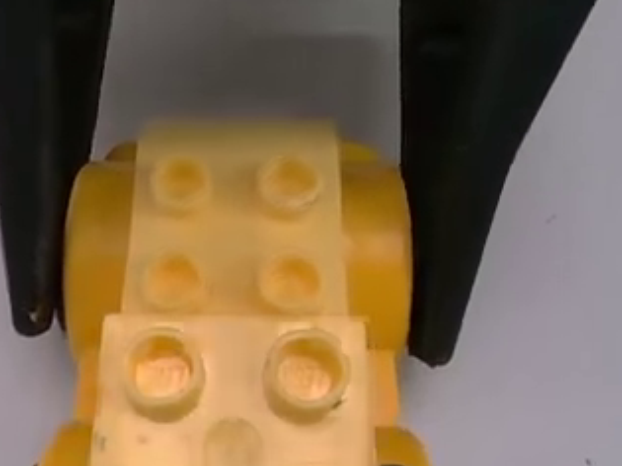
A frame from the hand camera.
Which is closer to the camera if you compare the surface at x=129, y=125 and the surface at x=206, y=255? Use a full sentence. Comparing how far the surface at x=129, y=125 and the surface at x=206, y=255 are from the camera, the nearer is the surface at x=206, y=255.
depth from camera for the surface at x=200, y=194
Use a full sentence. The surface at x=200, y=194 appears at a camera distance of 4.3 inches.
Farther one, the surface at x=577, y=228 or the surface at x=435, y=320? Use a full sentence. In this photo, of the surface at x=577, y=228 and the surface at x=435, y=320, the more distant one is the surface at x=577, y=228.
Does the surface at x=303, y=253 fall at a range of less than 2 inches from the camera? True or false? False.
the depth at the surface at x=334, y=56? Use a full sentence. Measured from the camera, the surface at x=334, y=56 is 7.1 inches away.
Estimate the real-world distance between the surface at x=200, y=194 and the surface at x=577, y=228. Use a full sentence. As the crow flies, the surface at x=200, y=194 to the surface at x=577, y=228 is 3.5 inches.
